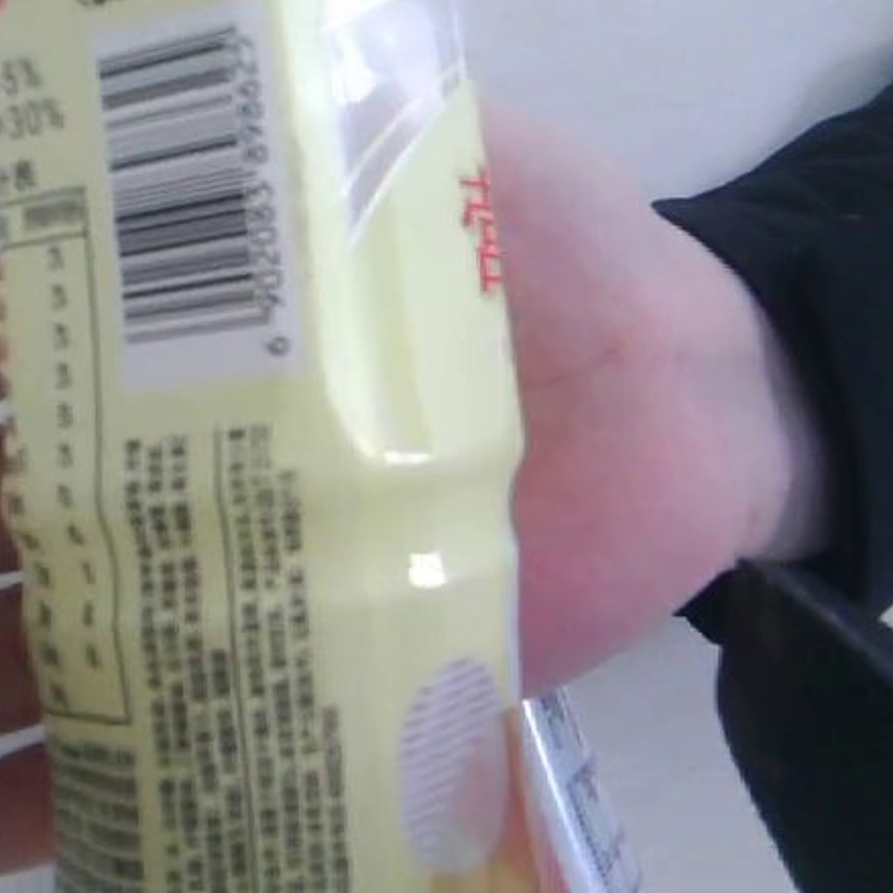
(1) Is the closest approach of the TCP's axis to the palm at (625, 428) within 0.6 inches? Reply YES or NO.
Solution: NO
